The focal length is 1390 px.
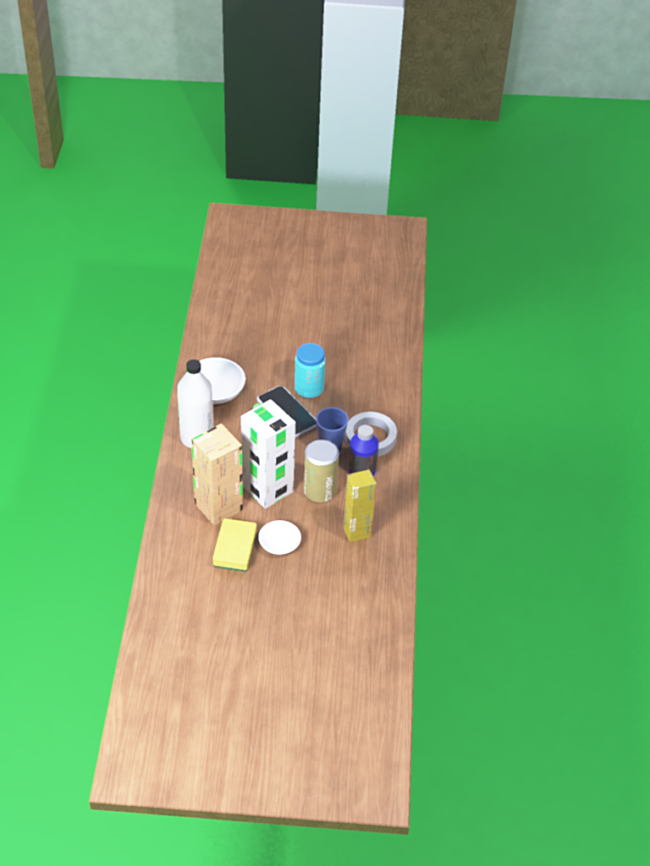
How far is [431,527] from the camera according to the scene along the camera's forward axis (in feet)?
12.69

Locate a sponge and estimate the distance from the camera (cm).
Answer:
[234,545], 268.2 cm

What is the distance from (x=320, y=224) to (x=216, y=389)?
2.033 ft

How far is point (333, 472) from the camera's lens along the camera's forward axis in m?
2.74

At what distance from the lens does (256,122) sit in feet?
15.51

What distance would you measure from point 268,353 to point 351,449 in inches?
15.59

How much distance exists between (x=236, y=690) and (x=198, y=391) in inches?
24.40

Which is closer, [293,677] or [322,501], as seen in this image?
[293,677]

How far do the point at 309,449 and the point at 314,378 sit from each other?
10.39 inches

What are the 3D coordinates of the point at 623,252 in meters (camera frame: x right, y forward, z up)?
(1.010, 4.712, 0.612)

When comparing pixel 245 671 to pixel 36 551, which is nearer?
pixel 245 671

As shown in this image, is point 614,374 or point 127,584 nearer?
point 127,584

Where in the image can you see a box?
(359,505)

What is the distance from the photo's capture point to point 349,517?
268.9cm

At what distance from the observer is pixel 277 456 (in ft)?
8.84

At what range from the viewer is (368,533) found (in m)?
2.73

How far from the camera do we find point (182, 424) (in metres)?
2.85

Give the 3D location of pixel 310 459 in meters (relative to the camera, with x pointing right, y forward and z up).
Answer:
(-0.029, 2.716, -0.052)

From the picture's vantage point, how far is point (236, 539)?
2692 mm
